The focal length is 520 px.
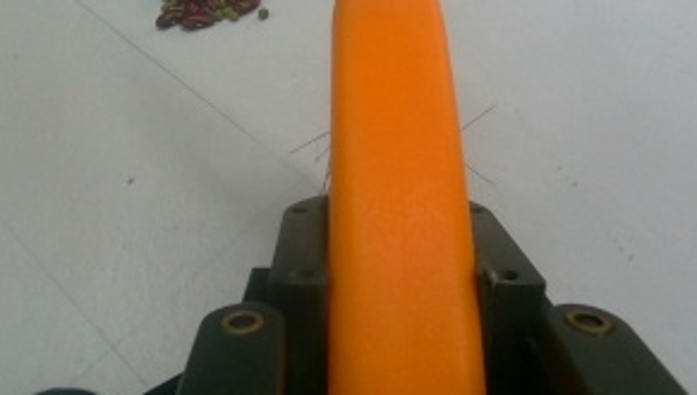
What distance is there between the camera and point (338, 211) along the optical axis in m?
0.085

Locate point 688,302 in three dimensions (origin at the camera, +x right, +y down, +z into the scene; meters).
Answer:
(0.121, 0.037, 0.185)

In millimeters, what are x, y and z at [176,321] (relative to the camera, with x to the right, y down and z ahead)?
(-60, 43, 177)

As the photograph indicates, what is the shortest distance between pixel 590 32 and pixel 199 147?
0.629 ft

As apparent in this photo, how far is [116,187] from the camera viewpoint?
0.204 metres

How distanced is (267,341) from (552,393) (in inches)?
1.52

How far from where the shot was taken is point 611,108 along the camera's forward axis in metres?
0.230

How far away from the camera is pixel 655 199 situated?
0.678 feet

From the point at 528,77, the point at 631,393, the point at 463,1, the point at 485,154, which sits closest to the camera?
the point at 631,393

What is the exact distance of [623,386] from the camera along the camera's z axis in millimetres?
59

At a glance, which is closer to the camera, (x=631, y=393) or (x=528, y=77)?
(x=631, y=393)

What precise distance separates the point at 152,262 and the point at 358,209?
0.129 metres

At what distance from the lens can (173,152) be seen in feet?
0.699

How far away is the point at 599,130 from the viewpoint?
0.223m

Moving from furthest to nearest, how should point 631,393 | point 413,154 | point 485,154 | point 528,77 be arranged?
point 528,77, point 485,154, point 413,154, point 631,393

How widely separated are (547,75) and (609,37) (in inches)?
1.69

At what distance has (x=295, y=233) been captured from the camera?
0.091 metres

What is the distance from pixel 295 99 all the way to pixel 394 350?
171 mm

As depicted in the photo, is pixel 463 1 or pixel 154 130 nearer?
pixel 154 130

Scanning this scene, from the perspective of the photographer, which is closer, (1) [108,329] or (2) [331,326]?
(2) [331,326]

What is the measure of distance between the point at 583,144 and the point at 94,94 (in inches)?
8.33

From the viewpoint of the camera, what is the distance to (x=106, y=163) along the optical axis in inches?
8.25

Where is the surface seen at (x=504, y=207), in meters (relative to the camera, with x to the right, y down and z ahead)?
(0.060, 0.004, 0.203)
